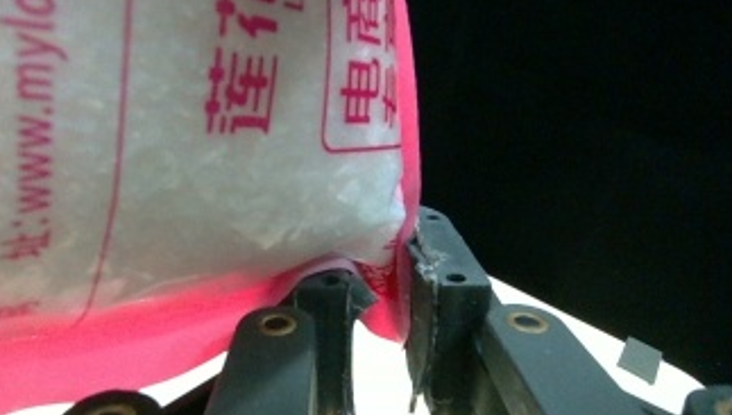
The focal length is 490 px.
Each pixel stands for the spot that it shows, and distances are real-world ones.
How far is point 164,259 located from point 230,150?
0.064 ft

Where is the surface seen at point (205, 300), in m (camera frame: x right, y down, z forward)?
(-0.028, 0.016, 0.084)

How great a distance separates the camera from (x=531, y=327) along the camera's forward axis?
0.240ft

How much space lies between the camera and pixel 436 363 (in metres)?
0.08

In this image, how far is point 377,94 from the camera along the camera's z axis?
81 mm

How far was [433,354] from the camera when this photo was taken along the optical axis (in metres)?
0.08

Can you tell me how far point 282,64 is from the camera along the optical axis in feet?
0.22

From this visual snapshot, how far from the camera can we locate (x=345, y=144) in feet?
0.26

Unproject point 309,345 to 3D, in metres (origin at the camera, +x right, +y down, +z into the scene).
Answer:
(-0.008, 0.019, 0.067)

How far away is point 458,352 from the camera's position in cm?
8.0

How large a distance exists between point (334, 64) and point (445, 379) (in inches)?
2.09

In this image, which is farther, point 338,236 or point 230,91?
point 338,236

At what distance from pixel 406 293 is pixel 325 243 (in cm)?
1.8

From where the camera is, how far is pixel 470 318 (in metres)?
0.08

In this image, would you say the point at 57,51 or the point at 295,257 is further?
the point at 295,257

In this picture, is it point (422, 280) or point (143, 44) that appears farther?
point (422, 280)
